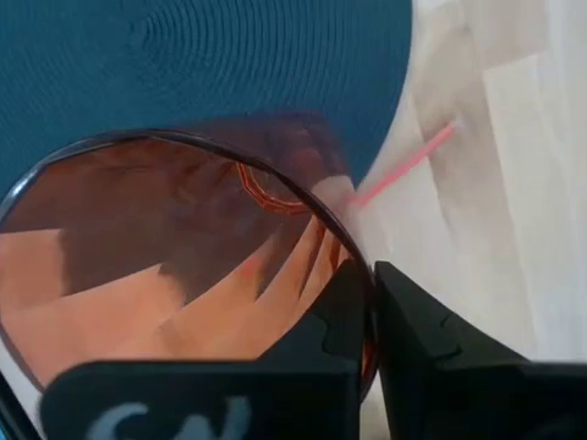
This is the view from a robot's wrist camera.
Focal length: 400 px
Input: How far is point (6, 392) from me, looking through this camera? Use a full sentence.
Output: The distance from the camera to point (6, 392) is 0.410 m.
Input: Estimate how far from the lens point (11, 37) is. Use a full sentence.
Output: The photo places point (11, 37) at a depth of 0.314 m.
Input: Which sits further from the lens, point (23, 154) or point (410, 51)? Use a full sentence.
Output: Ranking point (410, 51) and point (23, 154) by depth, the farther comes out as point (23, 154).
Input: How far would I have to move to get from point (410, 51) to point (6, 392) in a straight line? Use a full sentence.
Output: The actual distance between point (410, 51) and point (6, 392) is close to 0.481 m.
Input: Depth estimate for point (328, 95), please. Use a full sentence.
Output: From the lens, point (328, 95) is about 0.286 m away.
